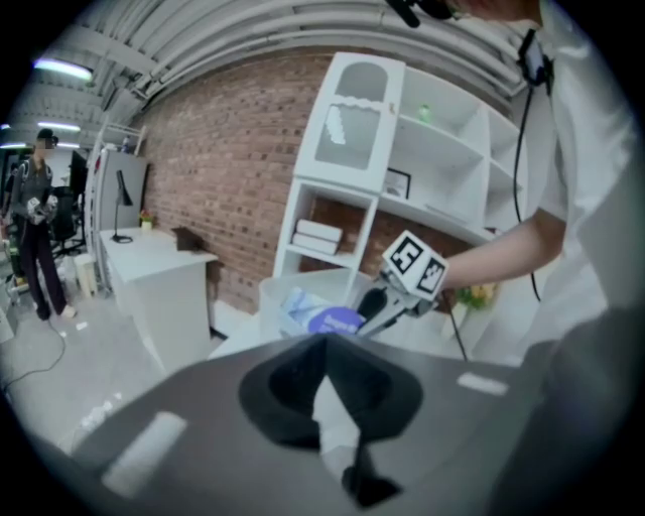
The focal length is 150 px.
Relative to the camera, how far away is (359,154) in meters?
0.445

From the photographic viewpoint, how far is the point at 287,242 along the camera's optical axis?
0.553m

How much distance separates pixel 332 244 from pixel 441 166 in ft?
2.314

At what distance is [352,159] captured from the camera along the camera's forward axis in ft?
1.482

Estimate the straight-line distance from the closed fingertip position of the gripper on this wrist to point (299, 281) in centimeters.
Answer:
26.3

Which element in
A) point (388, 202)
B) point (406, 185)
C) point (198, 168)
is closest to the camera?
point (388, 202)

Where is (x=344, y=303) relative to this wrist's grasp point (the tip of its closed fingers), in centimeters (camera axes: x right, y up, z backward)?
(6.8, -11.8, -44.1)

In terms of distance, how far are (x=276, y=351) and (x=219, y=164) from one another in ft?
4.255

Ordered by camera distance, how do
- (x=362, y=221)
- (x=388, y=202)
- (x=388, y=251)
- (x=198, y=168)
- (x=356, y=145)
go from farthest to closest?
(x=198, y=168)
(x=362, y=221)
(x=388, y=202)
(x=356, y=145)
(x=388, y=251)

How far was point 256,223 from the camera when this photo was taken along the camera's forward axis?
0.893 meters

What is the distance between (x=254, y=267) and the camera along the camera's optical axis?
37.42 inches

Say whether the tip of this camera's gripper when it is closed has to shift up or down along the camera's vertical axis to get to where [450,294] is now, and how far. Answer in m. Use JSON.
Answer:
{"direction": "down", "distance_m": 0.174}

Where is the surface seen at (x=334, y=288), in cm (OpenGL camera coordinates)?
(3.3, -10.1, -49.0)

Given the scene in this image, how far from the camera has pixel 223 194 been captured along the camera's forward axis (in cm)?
89.6

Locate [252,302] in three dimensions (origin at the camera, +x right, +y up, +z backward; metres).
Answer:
(-0.514, -0.322, -1.008)

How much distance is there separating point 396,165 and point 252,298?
119.9 cm

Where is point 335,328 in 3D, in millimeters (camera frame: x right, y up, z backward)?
(18, -116, -237)

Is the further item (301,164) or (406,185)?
(406,185)

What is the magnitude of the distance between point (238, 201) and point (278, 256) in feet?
2.062

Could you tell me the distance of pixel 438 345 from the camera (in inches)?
21.67

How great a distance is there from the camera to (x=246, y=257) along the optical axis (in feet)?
3.108

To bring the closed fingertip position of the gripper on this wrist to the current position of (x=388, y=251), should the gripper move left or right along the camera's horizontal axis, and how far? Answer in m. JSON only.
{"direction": "right", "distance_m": 0.108}

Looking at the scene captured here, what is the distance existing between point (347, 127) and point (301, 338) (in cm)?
62.3

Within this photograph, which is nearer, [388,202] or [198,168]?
[388,202]

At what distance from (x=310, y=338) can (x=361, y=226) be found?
0.756 meters

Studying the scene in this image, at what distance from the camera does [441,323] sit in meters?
0.723

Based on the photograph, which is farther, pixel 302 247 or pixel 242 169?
pixel 242 169
